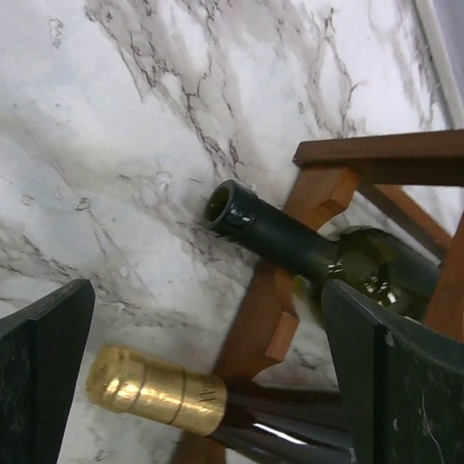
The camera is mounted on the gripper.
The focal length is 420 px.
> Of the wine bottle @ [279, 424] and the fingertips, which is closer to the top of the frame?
the fingertips
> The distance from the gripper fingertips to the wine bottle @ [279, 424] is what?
11.7 cm
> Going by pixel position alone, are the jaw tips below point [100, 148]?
yes
